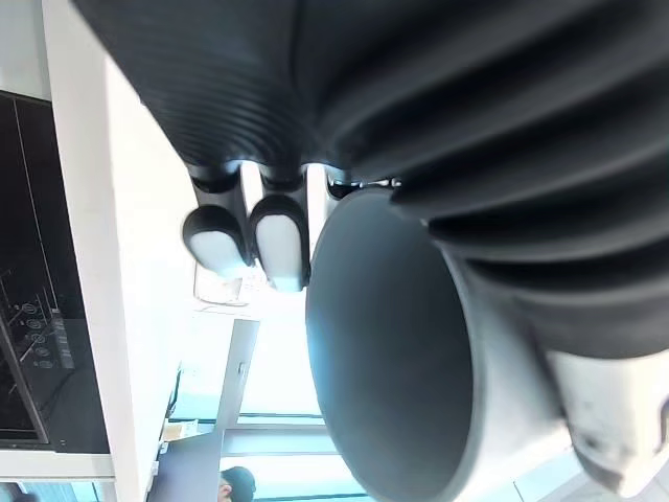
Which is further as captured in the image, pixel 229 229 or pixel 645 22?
pixel 229 229

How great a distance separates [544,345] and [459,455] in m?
0.07

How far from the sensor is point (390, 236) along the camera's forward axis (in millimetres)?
145

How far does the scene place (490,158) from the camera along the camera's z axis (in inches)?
2.08

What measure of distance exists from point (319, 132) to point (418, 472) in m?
0.12

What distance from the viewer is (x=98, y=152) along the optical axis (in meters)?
0.29

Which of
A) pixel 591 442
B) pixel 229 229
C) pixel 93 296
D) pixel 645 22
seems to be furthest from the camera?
pixel 93 296

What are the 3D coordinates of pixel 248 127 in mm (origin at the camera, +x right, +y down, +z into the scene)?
(-23, -32, 77)

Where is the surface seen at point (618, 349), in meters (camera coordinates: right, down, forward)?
(0.058, 0.019, 0.066)

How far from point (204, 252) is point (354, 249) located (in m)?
0.07

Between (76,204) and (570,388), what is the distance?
349 mm

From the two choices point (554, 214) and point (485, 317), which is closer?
point (554, 214)

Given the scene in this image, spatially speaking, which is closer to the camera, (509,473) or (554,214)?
(554,214)

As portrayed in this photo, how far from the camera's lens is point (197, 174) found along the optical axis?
0.10 meters

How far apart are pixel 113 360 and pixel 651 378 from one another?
1.639ft

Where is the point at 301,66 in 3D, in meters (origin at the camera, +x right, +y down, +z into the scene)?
(-0.008, -0.035, 0.058)

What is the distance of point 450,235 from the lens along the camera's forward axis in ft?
0.23

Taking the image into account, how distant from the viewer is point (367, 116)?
0.06 metres

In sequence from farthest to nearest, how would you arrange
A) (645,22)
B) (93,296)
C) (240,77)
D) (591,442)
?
(93,296), (591,442), (240,77), (645,22)

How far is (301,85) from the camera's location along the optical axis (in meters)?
0.06

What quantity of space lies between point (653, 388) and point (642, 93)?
0.07 metres

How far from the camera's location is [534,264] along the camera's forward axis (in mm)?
64

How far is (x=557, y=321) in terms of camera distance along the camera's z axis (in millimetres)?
67
